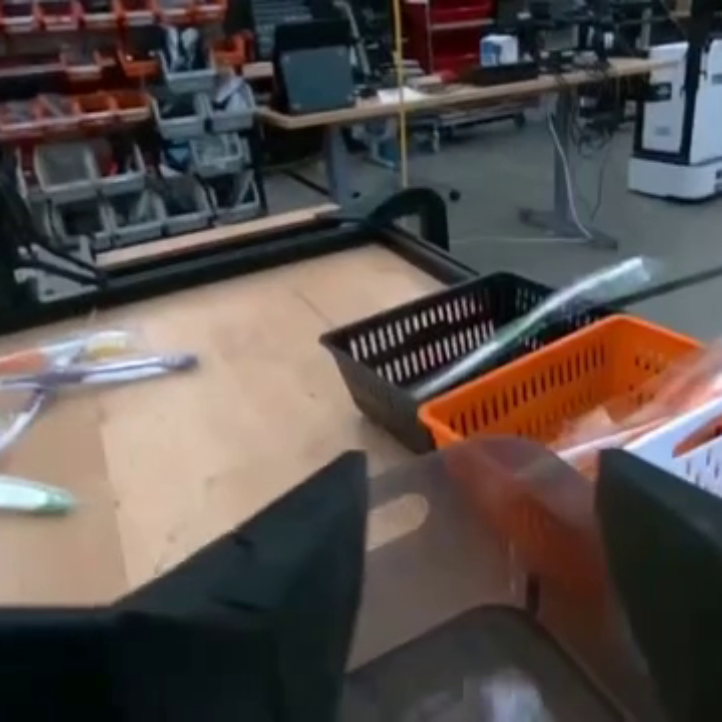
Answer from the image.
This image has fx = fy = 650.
the orange basket at (600, 362) left or right of hand:
right
the black basket at (390, 349) approach-axis distance ahead of gripper:
0.30 metres
the black basket at (390, 349) L/R of the gripper:
left
the orange basket at (600, 362) distance from lens:
0.38 metres
